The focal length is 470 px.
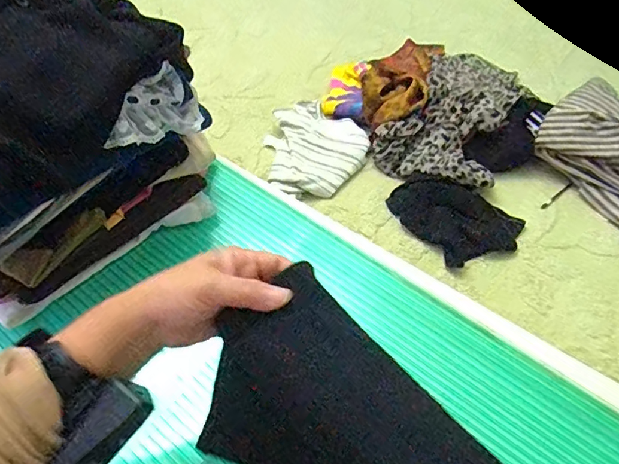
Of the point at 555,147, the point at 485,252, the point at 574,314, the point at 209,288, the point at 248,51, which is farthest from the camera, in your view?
the point at 248,51

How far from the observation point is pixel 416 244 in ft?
2.423

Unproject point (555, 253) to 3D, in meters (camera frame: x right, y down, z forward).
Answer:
(0.378, 0.034, 0.727)

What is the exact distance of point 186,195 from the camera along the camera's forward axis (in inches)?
25.88

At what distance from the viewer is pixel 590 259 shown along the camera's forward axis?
0.723 meters

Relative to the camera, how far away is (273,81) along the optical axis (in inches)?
38.51

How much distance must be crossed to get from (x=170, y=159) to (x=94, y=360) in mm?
319

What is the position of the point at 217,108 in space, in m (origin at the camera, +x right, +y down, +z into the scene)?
(-0.178, -0.237, 0.908)

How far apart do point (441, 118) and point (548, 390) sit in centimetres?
46.3

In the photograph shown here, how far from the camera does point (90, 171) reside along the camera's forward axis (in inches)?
19.68

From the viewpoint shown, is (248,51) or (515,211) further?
(248,51)

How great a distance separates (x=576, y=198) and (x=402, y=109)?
330mm

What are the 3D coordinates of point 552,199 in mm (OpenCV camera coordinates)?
(410, -55, 798)

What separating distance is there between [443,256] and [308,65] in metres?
0.545

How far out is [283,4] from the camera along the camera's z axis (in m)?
1.159

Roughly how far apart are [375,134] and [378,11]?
53.0 centimetres

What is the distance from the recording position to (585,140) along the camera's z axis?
2.557 feet

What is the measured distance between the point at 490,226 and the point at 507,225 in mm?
31

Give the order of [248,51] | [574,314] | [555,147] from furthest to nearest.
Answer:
[248,51] > [555,147] > [574,314]

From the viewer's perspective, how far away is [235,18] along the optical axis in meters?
1.101

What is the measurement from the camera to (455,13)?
45.80 inches

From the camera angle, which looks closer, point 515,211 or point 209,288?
point 209,288

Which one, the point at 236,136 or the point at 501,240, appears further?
the point at 236,136
